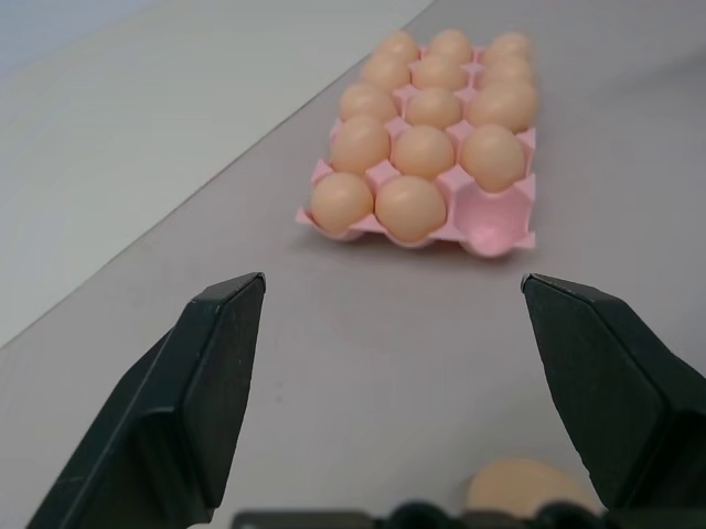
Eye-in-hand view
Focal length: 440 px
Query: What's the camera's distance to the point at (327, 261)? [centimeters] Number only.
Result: 26.1
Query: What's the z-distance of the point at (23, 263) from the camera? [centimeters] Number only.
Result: 28.8
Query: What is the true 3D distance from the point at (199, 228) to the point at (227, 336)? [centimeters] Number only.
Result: 23.4
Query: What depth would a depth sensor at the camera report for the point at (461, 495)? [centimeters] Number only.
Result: 17.2
